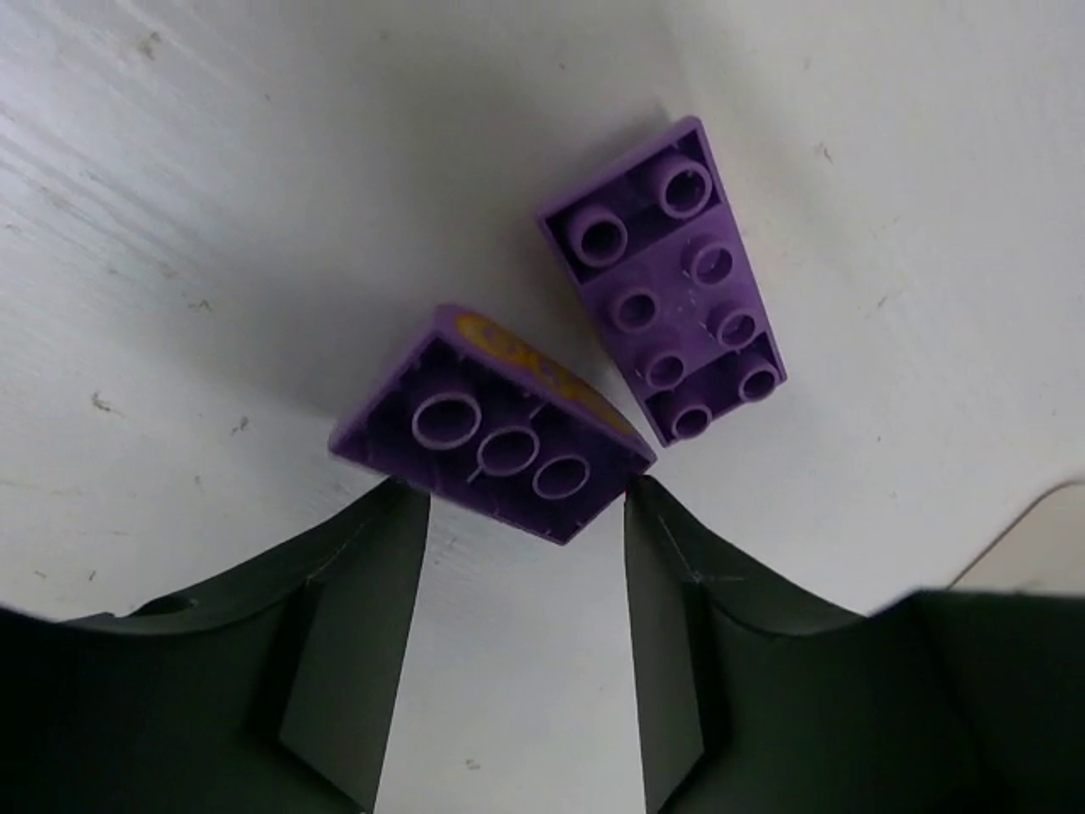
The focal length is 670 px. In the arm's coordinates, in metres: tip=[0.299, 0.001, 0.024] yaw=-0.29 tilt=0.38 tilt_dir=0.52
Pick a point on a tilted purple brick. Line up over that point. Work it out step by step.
Tilted purple brick: pixel (492, 433)
Where the gripper would land: (515, 487)
Offset right in the image ~ -0.006 m
Offset up in the image ~ 0.023 m
Image right, in the arm's axes = (cos(yaw), sin(yaw)) = (cos(-0.29), sin(-0.29)) = (0.958, -0.286)
Image up, in the arm's axes = (-sin(yaw), cos(yaw)) = (0.286, 0.958)
Move = offset right * image right + offset up * image up = -0.006 * (0.958, -0.286) + 0.023 * (0.286, 0.958) = (0.001, 0.024) m
Goal = tip + move = (0.299, 0.001) + (0.001, 0.024) = (0.300, 0.025) m
Length of the move = sqrt(0.001**2 + 0.024**2) = 0.024 m
Lined up to begin with (within 0.02 m)? 0.024 >= 0.02, so no
